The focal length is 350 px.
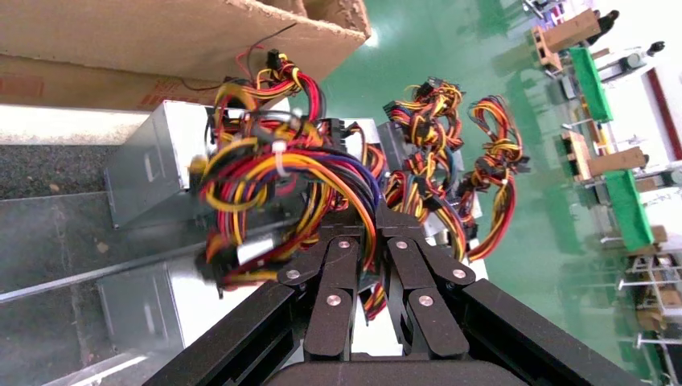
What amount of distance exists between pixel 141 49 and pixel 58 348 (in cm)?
27.4

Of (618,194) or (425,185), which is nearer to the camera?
(425,185)

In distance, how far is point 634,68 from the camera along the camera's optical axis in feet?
14.424

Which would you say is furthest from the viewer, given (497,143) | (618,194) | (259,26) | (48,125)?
(618,194)

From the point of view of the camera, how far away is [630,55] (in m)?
4.395

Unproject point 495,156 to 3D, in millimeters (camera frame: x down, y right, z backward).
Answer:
(-56, 210, -484)

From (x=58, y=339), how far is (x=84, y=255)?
68 mm

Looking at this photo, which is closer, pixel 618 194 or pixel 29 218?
pixel 29 218

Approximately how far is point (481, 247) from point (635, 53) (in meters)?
5.603

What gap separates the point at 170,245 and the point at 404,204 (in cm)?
23.5

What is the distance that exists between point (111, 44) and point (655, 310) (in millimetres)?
6015

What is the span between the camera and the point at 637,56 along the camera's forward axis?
14.305ft

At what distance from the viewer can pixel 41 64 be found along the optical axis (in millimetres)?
323

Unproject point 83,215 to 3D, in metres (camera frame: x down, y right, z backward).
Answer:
(0.016, -0.231, -0.308)

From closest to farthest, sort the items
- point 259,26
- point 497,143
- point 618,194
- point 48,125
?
point 48,125 → point 259,26 → point 497,143 → point 618,194

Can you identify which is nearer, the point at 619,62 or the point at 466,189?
the point at 466,189

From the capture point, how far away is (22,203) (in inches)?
11.05

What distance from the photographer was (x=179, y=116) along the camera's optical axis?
0.242 metres

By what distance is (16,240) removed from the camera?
273mm

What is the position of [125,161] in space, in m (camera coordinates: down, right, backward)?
(-0.029, -0.179, -0.287)

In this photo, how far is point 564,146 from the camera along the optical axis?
14.884 feet

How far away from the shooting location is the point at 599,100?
431.1 centimetres

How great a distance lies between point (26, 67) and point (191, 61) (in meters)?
0.143
